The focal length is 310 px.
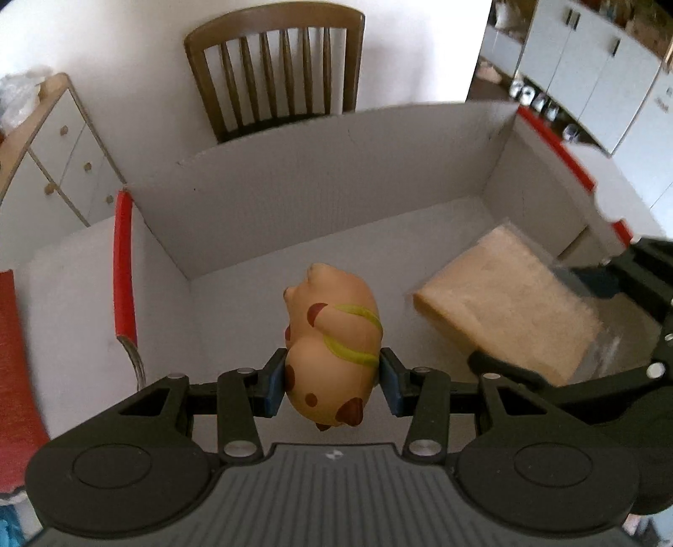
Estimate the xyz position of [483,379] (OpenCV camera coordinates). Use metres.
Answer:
(0.049, 0.032, 0.091)

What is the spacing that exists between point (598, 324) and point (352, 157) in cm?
17.9

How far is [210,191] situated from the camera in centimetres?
16.4

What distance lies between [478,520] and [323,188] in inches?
7.57

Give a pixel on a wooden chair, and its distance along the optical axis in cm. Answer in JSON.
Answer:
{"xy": [277, 63], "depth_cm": 70.5}

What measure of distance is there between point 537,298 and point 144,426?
18.3 cm

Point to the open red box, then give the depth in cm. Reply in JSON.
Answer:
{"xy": [319, 185], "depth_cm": 19.4}

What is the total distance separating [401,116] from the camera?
167mm

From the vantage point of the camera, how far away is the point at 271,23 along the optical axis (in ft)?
1.900

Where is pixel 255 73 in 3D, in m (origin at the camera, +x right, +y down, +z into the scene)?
(-0.212, -0.567, 0.711)

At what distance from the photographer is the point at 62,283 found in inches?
9.07

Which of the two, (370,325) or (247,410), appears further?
(370,325)

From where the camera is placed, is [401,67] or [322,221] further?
[401,67]

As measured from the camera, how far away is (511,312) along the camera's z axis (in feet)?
0.488

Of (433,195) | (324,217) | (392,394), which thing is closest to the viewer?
(392,394)

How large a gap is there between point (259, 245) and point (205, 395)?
148 millimetres

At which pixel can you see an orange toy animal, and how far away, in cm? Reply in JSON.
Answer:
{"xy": [332, 337], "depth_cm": 13.5}

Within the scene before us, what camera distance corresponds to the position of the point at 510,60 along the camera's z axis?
5.538 ft

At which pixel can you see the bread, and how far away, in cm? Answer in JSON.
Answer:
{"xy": [509, 307], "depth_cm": 15.0}

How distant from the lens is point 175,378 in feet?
0.302

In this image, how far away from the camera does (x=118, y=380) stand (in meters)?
0.194
